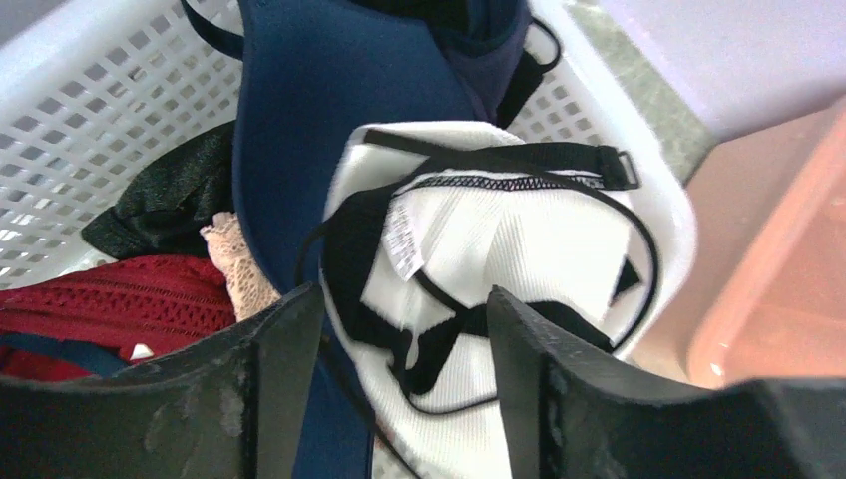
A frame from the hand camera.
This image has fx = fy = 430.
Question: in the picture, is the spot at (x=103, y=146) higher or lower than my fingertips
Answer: higher

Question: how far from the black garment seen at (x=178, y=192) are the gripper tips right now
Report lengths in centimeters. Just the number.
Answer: 12.4

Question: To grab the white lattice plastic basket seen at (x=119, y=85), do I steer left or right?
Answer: left

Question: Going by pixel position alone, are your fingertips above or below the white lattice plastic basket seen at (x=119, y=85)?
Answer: below

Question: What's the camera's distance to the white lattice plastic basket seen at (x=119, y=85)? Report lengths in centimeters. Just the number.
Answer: 17.8

